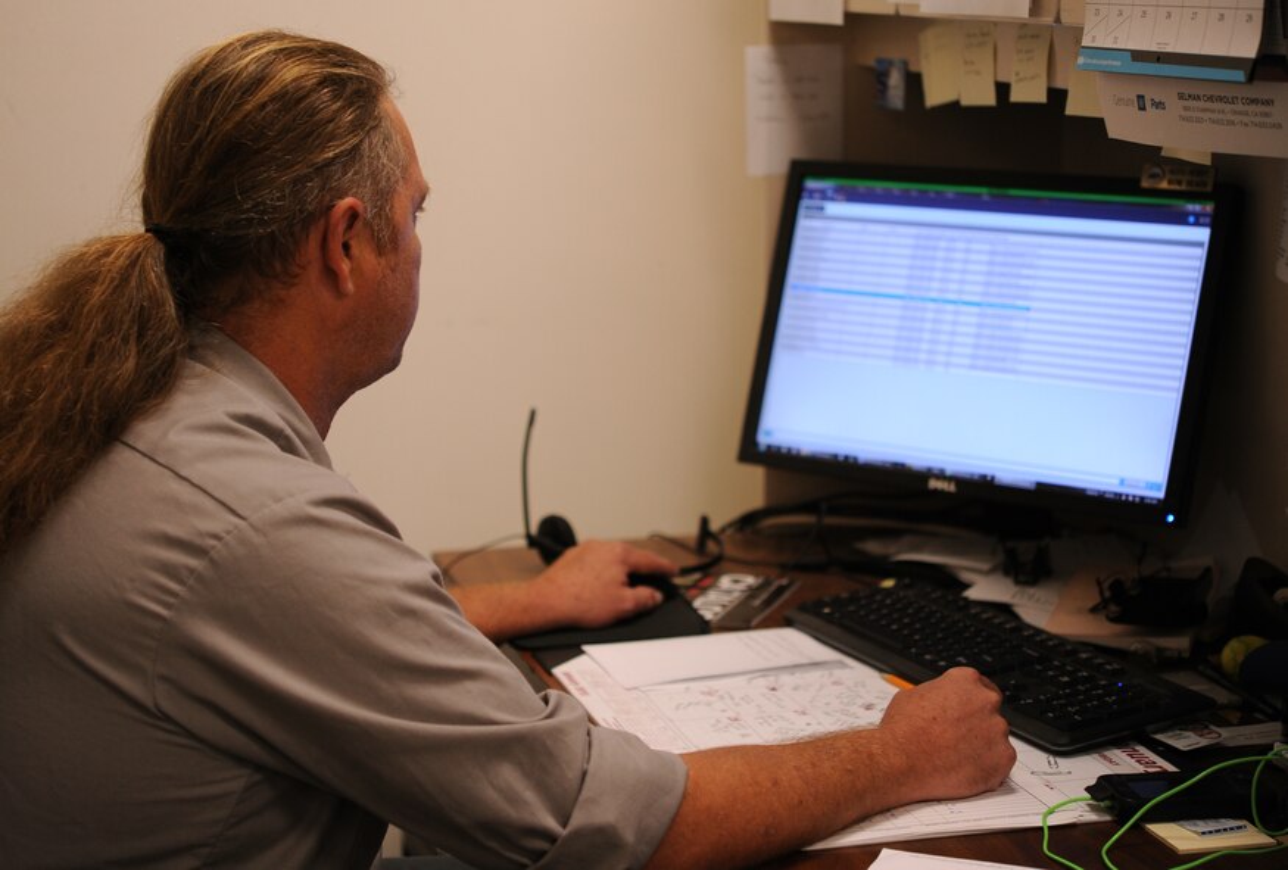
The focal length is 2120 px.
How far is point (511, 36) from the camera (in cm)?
202.9
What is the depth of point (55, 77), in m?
1.905
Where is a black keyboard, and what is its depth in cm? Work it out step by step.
Position in the image: (1006, 655)
Opposite edges: (797, 608), (1209, 708)
Span in pixels = sqrt((1209 - 797)^2 + (708 - 608)^2) = 424 px
Physical span ≈ 34.1 cm
Depth = focal length * physical span / span in pixels = 2120 * 34.1 / 424 = 170.5 cm
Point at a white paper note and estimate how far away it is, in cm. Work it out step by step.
Position in the image: (792, 105)
Opposite edges: (777, 174), (805, 46)
Span in pixels = sqrt((805 - 777)^2 + (174 - 46)^2) = 131 px
Physical span ≈ 13.0 cm
Depth = focal length * physical span / span in pixels = 2120 * 13.0 / 131 = 210.4 cm
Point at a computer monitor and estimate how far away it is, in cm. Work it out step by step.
Position in the image: (991, 339)
Opposite edges: (766, 321), (1203, 352)
Span in pixels = sqrt((1203 - 766)^2 + (352 - 321)^2) = 438 px
Physical span ≈ 39.8 cm
Depth = focal length * physical span / span in pixels = 2120 * 39.8 / 438 = 192.6 cm
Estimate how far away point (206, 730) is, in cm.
139.1
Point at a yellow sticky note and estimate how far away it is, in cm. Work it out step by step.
Position in the image: (941, 64)
Opposite edges: (941, 22), (941, 105)
Span in pixels = 105 - 22 = 83 px
Physical span ≈ 7.7 cm
Depth = focal length * physical span / span in pixels = 2120 * 7.7 / 83 = 196.7 cm
